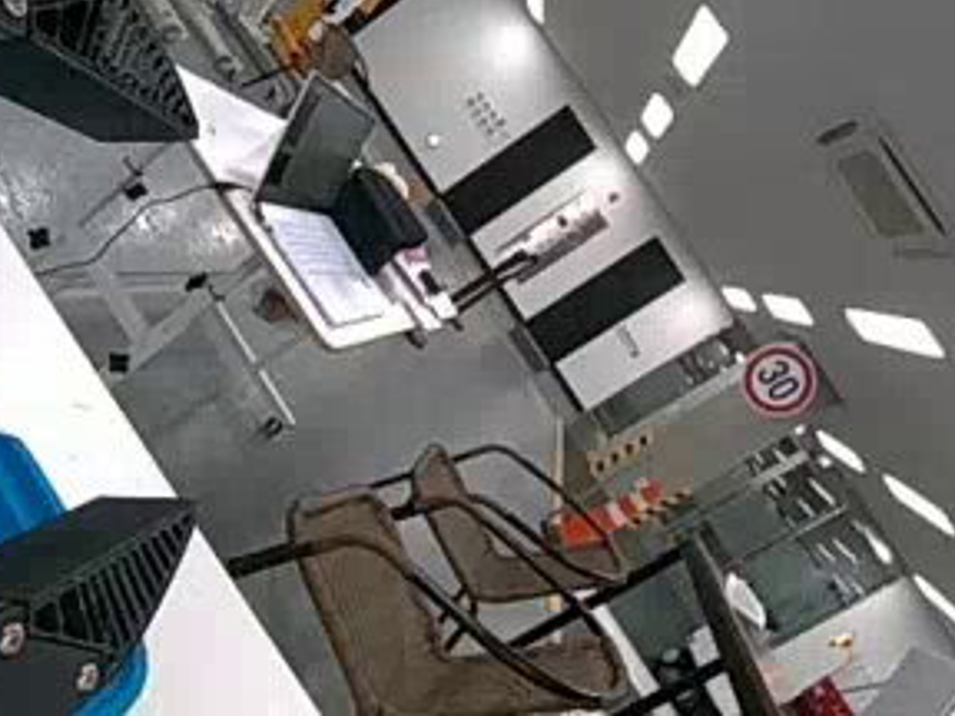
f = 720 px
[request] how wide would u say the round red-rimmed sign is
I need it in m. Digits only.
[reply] 0.46
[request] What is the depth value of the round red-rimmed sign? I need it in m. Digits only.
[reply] 4.60
